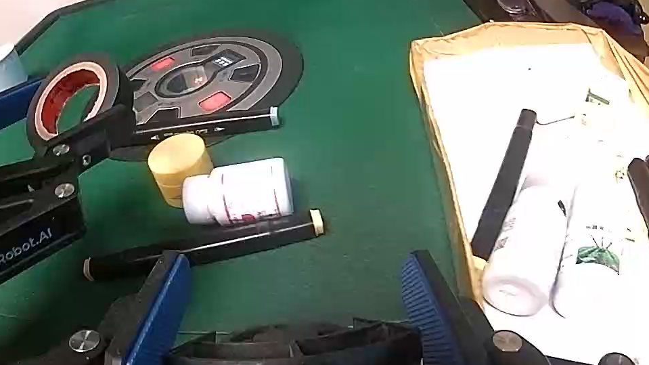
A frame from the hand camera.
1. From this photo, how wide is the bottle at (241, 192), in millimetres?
34 mm
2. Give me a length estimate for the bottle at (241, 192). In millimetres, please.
64 mm
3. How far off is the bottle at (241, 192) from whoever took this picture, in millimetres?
232 mm
